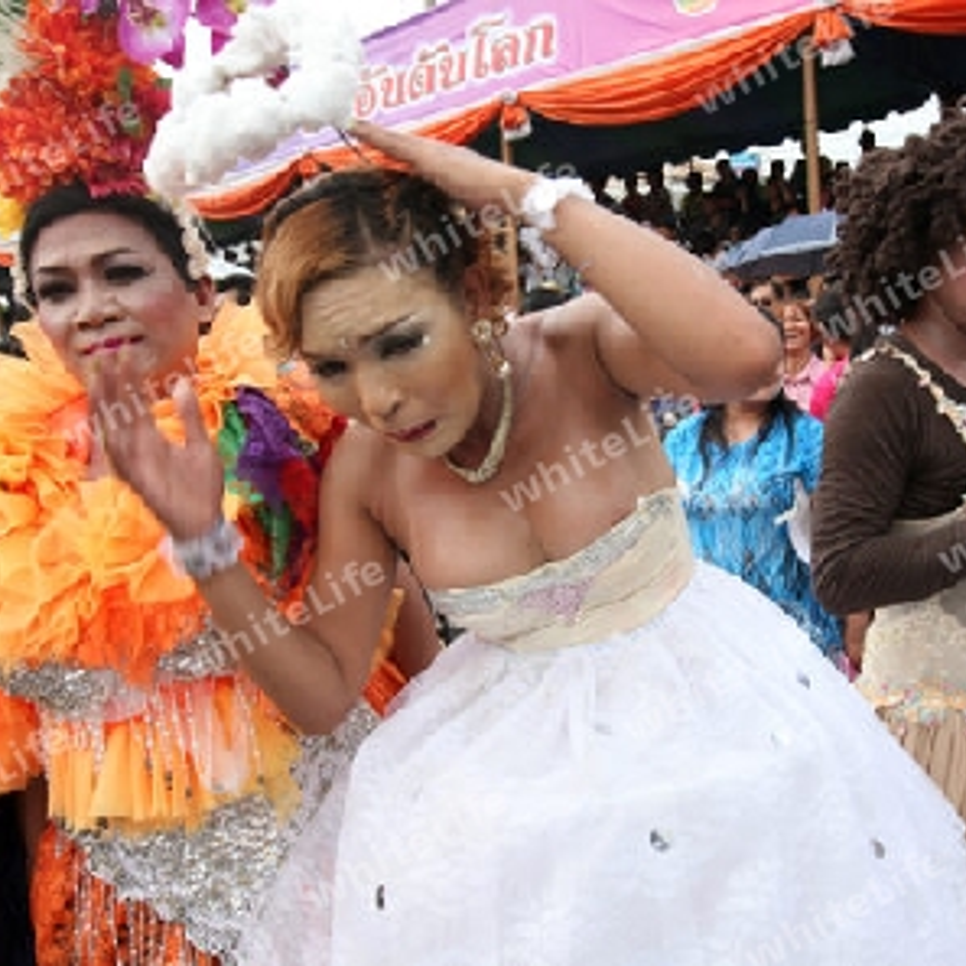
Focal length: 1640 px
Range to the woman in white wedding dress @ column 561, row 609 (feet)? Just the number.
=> 6.5
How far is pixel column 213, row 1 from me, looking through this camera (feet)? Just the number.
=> 6.6
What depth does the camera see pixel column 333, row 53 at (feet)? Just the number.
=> 5.9
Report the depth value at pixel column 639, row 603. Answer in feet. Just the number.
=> 6.6
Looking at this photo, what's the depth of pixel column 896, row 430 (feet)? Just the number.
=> 8.4
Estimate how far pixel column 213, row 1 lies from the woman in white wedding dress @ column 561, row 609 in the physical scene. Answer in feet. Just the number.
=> 2.8
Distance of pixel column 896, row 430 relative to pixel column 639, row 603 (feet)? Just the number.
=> 2.4
